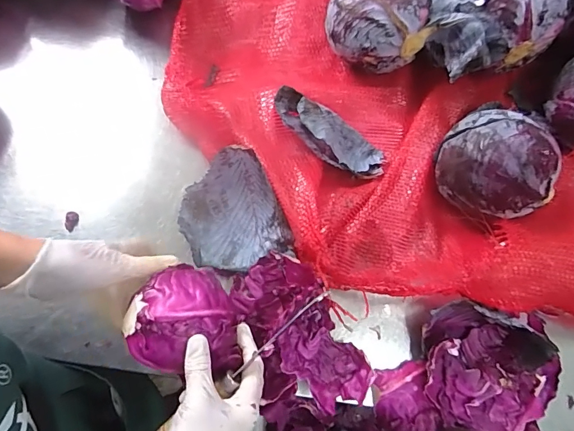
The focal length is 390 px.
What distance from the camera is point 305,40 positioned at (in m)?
0.525

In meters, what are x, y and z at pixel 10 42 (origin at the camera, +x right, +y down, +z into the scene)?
(-0.367, -0.229, 0.509)

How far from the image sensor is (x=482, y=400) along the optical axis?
0.397 m

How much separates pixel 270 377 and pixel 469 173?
0.931 feet

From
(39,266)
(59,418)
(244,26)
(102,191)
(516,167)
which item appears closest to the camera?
(39,266)

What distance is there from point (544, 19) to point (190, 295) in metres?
0.447

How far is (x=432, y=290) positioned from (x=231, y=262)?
0.209m

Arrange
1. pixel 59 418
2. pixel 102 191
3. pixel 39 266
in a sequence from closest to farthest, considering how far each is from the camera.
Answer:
pixel 39 266 → pixel 59 418 → pixel 102 191

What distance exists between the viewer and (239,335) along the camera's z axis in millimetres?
365

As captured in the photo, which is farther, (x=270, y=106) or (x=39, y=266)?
(x=270, y=106)

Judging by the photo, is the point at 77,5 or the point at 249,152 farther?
the point at 77,5

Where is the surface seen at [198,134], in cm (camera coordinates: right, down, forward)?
(-10.5, -9.6, 46.3)

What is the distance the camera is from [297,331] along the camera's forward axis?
387 mm

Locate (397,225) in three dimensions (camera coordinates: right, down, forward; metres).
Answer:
(0.122, 0.011, 0.444)

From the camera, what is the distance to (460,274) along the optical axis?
0.410 meters

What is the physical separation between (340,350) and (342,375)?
2.2 centimetres

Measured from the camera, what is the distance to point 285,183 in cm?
43.1

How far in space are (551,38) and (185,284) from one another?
0.457 m

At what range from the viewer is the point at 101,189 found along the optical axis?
2.310 ft

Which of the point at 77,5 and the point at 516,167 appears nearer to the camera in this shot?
the point at 516,167

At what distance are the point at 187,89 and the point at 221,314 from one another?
0.847 feet

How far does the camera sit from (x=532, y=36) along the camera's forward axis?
422 millimetres

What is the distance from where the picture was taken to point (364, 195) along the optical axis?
442 mm
